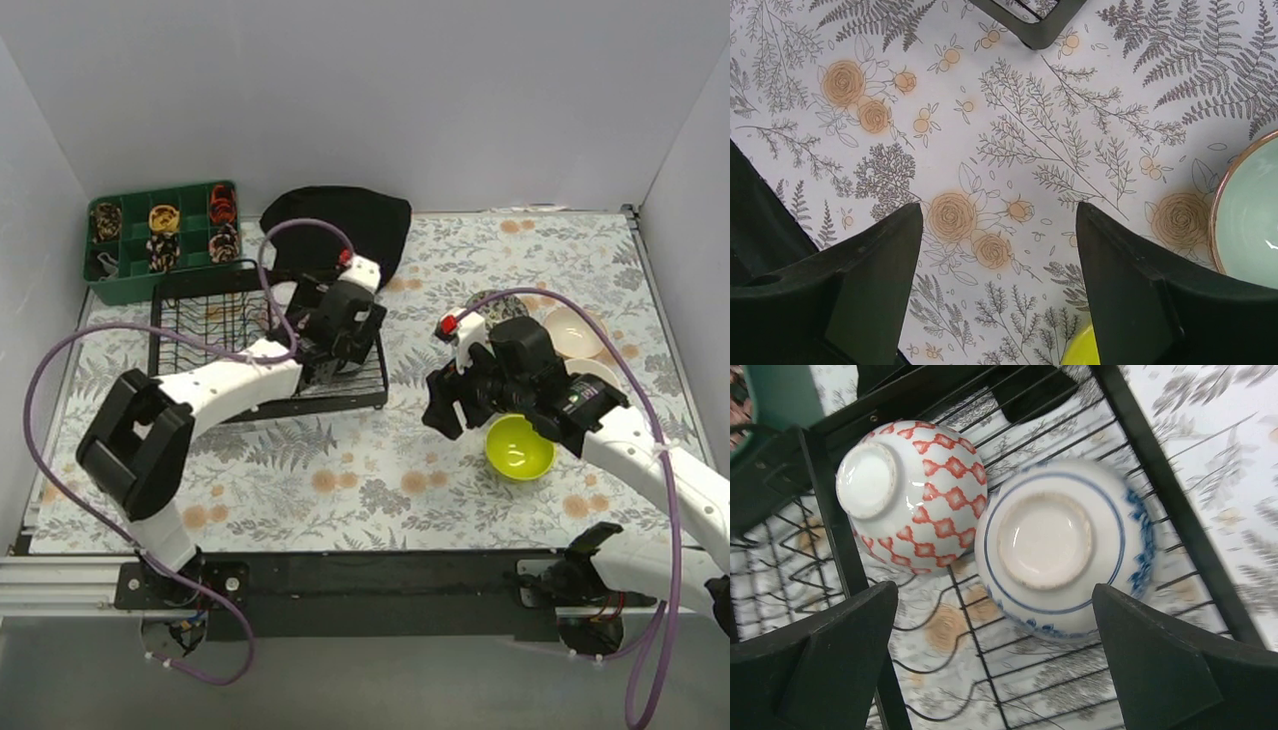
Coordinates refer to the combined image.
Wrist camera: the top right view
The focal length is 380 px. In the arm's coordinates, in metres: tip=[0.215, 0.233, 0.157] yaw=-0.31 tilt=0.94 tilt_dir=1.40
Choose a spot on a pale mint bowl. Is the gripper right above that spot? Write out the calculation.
Pale mint bowl: at (1266, 207)
Spot straight below the gripper: (1036, 197)
Offset right in the picture ~ 0.149 m
Offset up in the picture ~ -0.005 m
Picture right, in the arm's axes = (cos(yaw), sin(yaw)) = (cos(-0.31), sin(-0.31)) = (0.952, -0.305)
Picture up, in the arm's axes = (-sin(yaw), cos(yaw)) = (0.305, 0.952)
Move = offset right * picture right + offset up * picture up = 0.149 * (0.952, -0.305) + (-0.005) * (0.305, 0.952) = (0.140, -0.050) m
Goal = tip + move = (0.215, 0.233) + (0.140, -0.050) = (0.355, 0.183) m
Length of the move = sqrt(0.140**2 + (-0.050)**2) = 0.149 m
Lined up (within 0.02 m)? 0.149 >= 0.02, so no
